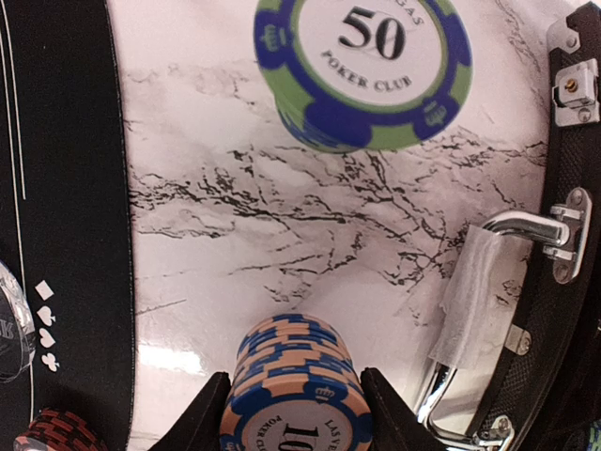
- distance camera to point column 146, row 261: 10 cm
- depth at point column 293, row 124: 10 cm
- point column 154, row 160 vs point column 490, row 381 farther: point column 490, row 381
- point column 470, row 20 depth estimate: 10 cm
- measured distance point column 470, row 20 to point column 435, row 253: 10 cm
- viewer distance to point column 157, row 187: 10 cm
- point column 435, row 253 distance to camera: 11 cm
